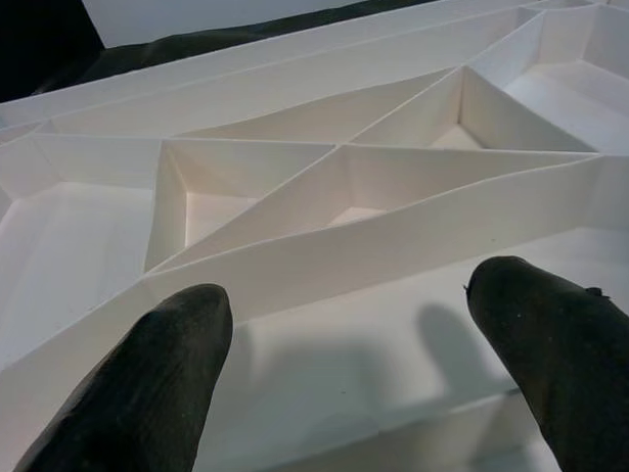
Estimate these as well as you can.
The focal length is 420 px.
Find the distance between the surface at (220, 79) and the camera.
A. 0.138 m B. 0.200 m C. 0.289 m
C.

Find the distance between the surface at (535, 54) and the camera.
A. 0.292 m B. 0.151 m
A.

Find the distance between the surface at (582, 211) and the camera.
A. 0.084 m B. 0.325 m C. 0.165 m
C.

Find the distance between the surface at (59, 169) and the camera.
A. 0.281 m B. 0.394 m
A.

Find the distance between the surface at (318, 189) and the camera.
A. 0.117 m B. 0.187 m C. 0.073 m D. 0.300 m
B.

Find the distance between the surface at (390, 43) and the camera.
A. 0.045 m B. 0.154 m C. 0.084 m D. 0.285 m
D.

